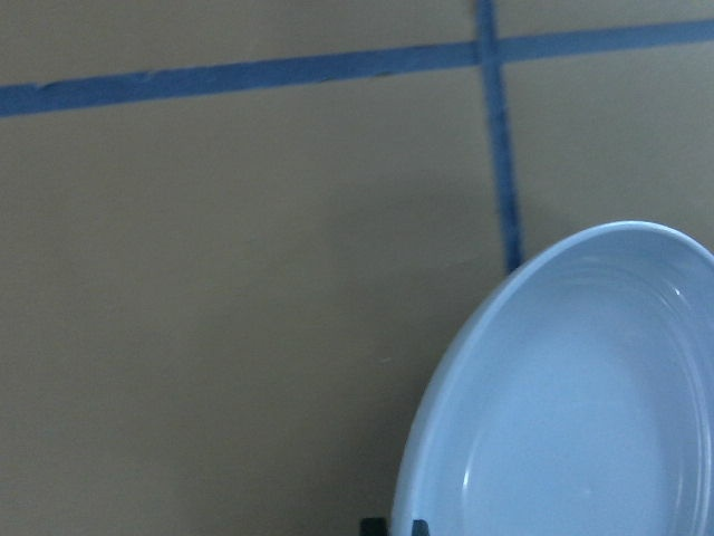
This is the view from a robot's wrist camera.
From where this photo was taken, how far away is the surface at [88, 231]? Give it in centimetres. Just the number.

17

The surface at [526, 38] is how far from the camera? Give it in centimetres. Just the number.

22

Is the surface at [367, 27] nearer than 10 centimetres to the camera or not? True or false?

False.

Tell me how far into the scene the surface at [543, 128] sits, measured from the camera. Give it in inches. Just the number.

9

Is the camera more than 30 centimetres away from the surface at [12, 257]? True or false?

False.

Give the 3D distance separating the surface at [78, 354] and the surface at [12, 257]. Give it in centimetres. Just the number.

4

